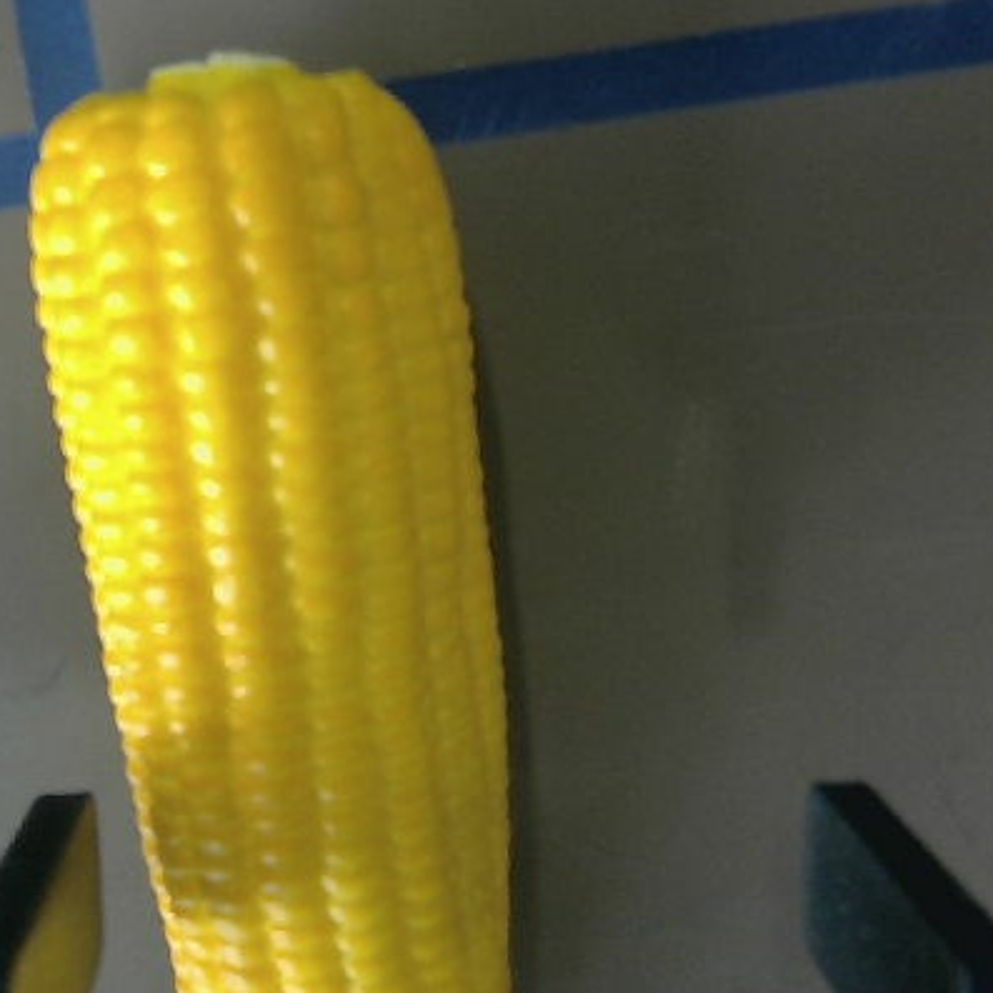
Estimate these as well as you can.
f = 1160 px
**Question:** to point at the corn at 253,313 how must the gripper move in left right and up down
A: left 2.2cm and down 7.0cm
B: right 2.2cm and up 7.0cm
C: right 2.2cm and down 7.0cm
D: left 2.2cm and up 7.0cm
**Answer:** D: left 2.2cm and up 7.0cm

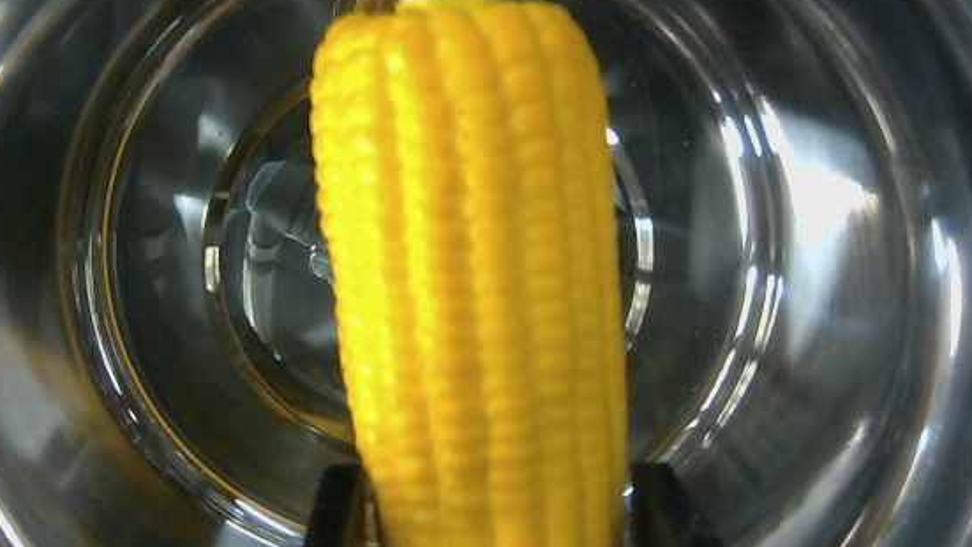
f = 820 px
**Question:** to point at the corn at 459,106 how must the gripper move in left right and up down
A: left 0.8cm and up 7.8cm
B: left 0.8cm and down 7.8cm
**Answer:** A: left 0.8cm and up 7.8cm

